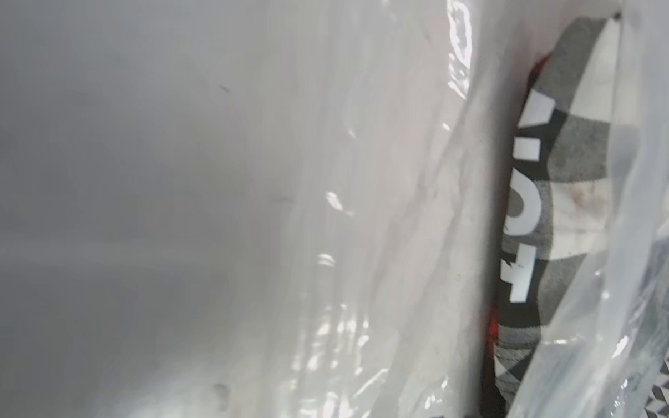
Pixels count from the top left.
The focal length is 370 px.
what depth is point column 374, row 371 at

approximately 14.6 centimetres

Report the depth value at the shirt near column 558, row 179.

approximately 15.7 centimetres

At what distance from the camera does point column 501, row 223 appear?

approximately 19.8 centimetres

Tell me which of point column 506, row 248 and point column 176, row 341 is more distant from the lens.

point column 506, row 248

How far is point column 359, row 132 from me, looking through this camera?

approximately 11.3 centimetres

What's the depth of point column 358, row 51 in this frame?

approximately 10.7 centimetres

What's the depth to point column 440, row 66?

approximately 13.3 centimetres

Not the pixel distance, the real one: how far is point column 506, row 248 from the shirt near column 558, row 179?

approximately 4.1 centimetres

